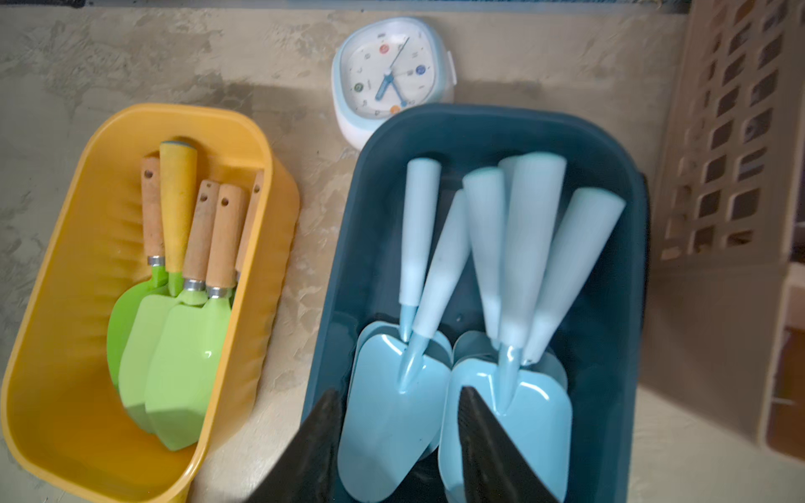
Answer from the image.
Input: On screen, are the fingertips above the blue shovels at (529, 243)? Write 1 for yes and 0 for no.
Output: 0
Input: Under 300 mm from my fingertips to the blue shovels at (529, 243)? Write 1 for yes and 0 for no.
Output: 1
